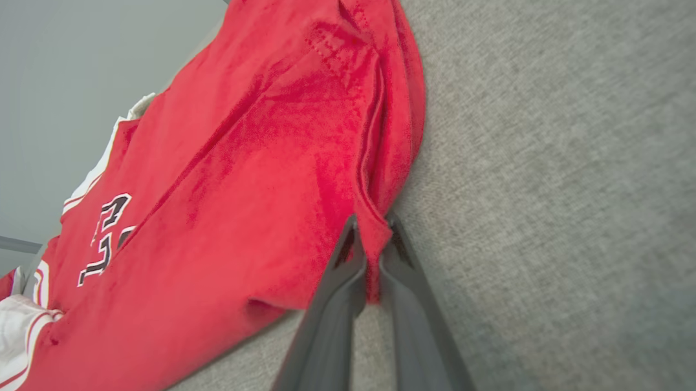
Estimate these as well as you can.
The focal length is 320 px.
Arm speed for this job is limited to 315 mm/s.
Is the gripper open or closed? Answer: Closed on the fabric
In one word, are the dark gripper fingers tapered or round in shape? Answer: Tapered
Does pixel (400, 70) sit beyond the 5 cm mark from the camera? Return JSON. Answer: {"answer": true}
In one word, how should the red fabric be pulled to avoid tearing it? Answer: Gently
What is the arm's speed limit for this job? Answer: 315 mm/s
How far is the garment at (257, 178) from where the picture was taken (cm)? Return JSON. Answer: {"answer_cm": 13.2}
